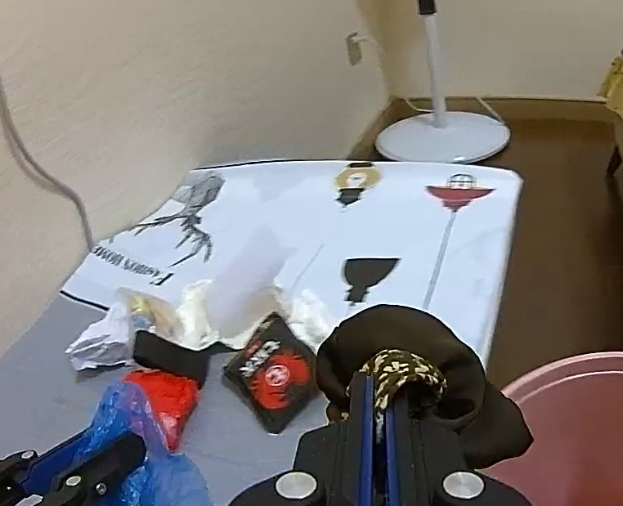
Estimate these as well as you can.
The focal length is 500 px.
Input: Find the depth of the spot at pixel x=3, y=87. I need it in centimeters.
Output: Around 44.9 cm.
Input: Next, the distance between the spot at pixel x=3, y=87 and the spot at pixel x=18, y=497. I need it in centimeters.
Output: It's about 43.9 cm.
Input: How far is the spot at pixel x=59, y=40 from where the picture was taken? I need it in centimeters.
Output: Close to 50.7 cm.
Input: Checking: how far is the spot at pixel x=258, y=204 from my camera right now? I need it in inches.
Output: 25.3 in.
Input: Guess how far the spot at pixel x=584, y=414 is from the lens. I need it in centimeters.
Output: Depth: 34.4 cm.
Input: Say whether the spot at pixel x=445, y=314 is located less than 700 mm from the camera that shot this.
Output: yes
